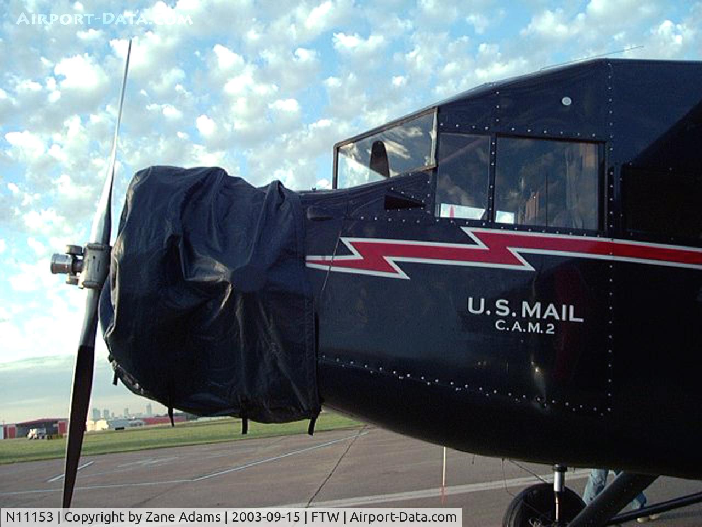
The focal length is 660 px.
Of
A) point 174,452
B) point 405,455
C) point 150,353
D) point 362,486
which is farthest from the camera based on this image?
point 174,452

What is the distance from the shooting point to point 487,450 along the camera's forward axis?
14.3ft

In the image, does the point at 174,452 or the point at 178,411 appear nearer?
the point at 178,411

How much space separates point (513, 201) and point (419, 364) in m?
1.23

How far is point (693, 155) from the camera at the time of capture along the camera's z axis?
14.2 ft

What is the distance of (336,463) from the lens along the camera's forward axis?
15625 mm

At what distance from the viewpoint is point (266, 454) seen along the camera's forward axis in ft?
66.3

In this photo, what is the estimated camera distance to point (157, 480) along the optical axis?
15.0 metres

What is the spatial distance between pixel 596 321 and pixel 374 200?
1605 mm

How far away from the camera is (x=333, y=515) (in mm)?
8930

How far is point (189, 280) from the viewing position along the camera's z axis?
13.2 feet

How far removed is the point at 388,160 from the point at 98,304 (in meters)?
2.21

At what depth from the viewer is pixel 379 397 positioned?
416 centimetres

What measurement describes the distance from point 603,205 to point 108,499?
438 inches

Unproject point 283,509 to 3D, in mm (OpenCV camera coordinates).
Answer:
(-997, 3611, 9773)

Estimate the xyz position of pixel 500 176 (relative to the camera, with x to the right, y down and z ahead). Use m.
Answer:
(0.99, -0.57, 4.37)

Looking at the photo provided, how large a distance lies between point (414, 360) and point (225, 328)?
3.87 ft

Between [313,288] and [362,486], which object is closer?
[313,288]

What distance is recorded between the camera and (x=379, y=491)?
10.8 metres

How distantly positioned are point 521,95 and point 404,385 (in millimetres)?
2059

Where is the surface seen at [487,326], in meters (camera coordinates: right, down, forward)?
(0.85, 0.39, 4.14)

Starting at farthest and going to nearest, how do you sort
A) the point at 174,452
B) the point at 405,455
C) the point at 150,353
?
1. the point at 174,452
2. the point at 405,455
3. the point at 150,353

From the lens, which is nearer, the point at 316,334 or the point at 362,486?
the point at 316,334
